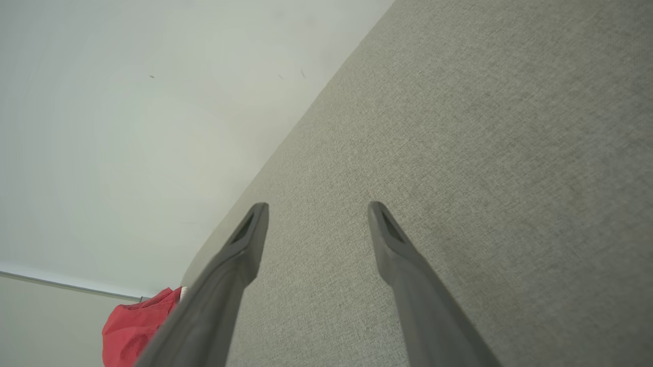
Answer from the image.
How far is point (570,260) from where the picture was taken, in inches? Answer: It's roughly 3.9 in from the lens.
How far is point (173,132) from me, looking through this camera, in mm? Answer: It's about 567 mm away.
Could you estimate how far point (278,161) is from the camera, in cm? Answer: 39.4 cm from the camera.
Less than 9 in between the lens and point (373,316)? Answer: Yep
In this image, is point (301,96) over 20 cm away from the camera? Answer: Yep
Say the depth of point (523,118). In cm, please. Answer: The depth is 13.0 cm.
